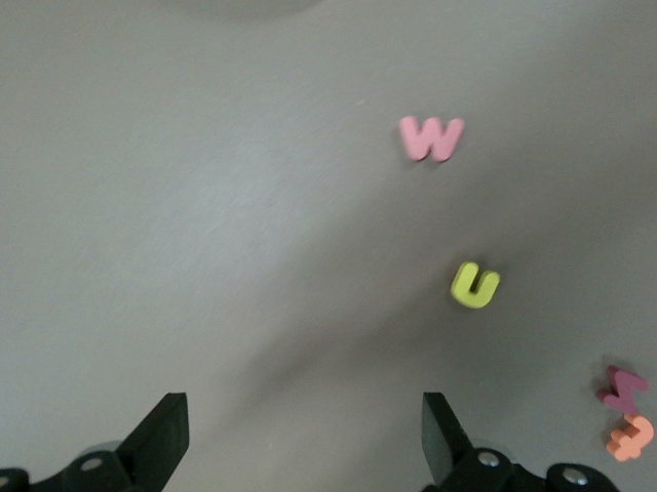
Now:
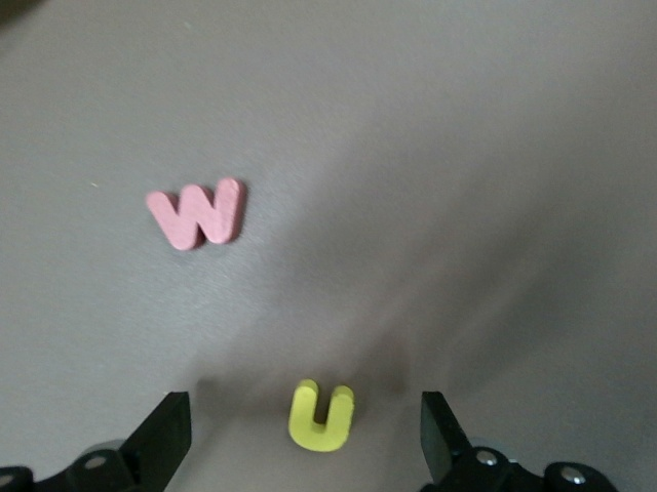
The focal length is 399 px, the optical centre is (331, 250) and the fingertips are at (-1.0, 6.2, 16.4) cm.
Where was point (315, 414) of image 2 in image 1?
[472, 283]
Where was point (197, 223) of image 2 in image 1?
[430, 144]
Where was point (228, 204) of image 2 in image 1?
[454, 136]
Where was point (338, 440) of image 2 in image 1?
[484, 301]
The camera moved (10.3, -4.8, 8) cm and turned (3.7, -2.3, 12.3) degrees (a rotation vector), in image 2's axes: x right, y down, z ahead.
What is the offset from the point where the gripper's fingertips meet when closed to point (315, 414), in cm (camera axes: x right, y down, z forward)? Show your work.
Match in image 1: (472, 283)
Lens distortion: small
With the camera's turn undone = (472, 283) rotated by (-3.7, 2.3, -12.3) degrees = (498, 276)
Shift in x = 498 - 315 = 183 px
Pixels from centre = 498 - 331 = 167 px
Depth = (focal length · move right - pixels from centre · move ahead) / shift = (399 · 10.3 - 167 · 8) / 183 = (4109.7 - 1336) / 183 = 2773.7 / 183 = 15.2 cm
Right of the camera = (x - centre x) · depth / focal length = (315 - 331) · 15.2 / 399 = -0.6 cm
Down from the camera = (y - centre y) · depth / focal length = (414 - 250) · 15.2 / 399 = 6.2 cm
Offset = (right, down, depth) - fingertips = (-0.6, 6.2, 15.2) - (-1.0, 6.2, 16.4) = (0.4, 0.0, -1.2) cm
Would the fingertips close on that exact spot? yes
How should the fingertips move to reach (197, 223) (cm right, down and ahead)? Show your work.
Match in image 1: (430, 144)
Lens distortion: small
With the camera's turn undone = (430, 144) rotated by (-3.7, 2.3, -12.3) degrees = (423, 150)
Shift in x = 423 - 197 = 226 px
Pixels from centre = 423 - 331 = 92 px
Depth = (focal length · move right - pixels from centre · move ahead) / shift = (399 · 10.3 - 92 · 8) / 226 = (4109.7 - 736) / 226 = 3373.7 / 226 = 14.9 cm
Right of the camera = (x - centre x) · depth / focal length = (197 - 331) · 14.9 / 399 = -5.0 cm
Down from the camera = (y - centre y) · depth / focal length = (223 - 250) · 14.9 / 399 = -1.0 cm
Offset = (right, down, depth) - fingertips = (-5.0, -1.0, 14.9) - (-1.0, 6.2, 16.4) = (-4.0, -7.2, -1.5) cm
Would the fingertips close on that exact spot? no
